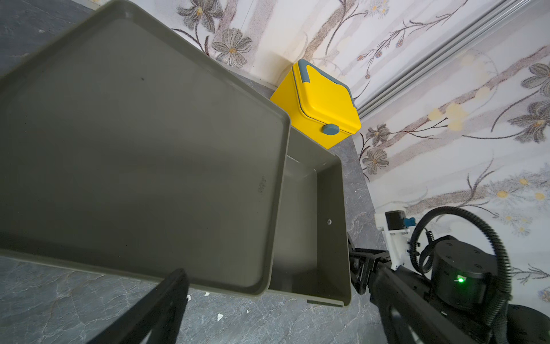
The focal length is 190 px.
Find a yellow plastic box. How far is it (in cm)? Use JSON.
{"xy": [312, 96], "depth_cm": 44.7}
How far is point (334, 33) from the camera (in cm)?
56.5
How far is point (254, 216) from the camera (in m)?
0.18
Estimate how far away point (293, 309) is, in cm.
38.7
